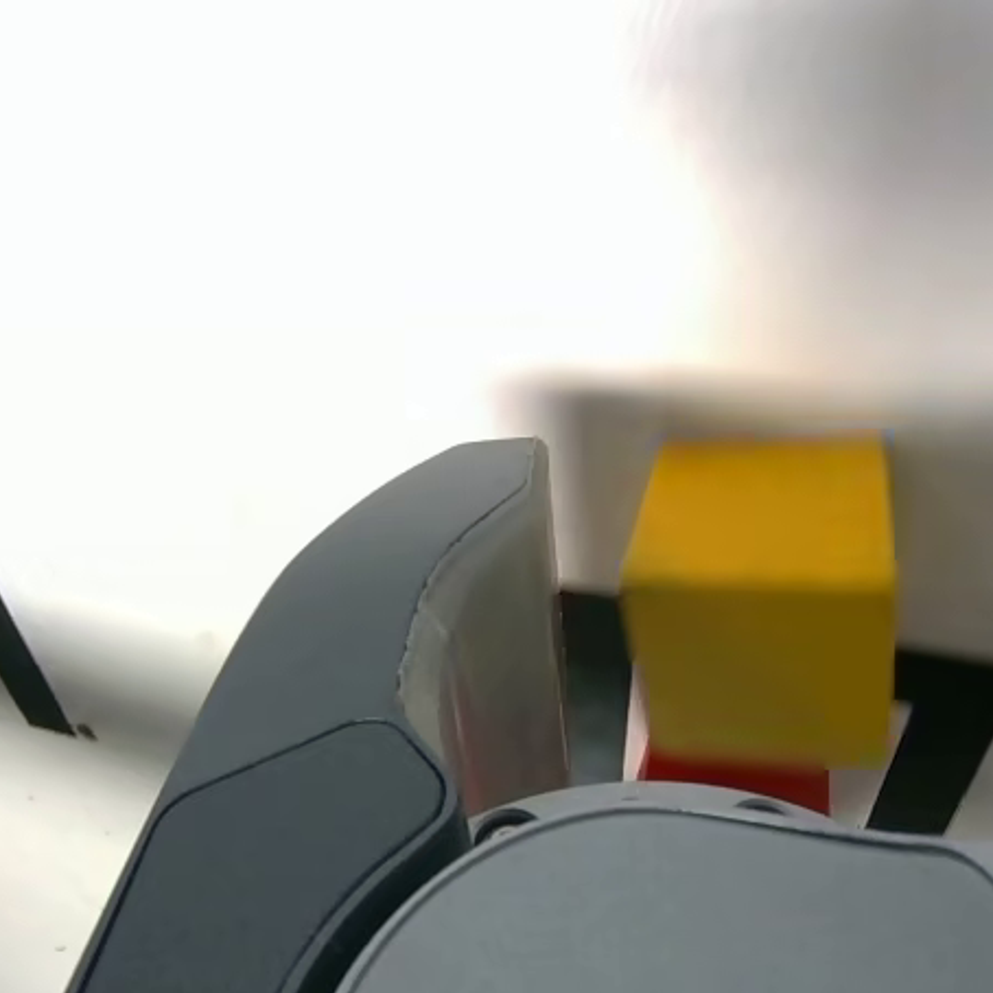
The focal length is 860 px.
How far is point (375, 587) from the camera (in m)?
0.09
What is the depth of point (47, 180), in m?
0.16
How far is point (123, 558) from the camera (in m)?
0.23
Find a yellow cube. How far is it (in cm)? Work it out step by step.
Position in the image: (760, 556)
Opposite edges: (624, 600), (893, 600)
Span in pixels = 893 - 624 = 269 px
Actual span: about 3.8 cm
Depth = focal length * actual span / span in pixels = 860 * 3.8 / 269 = 12.1 cm
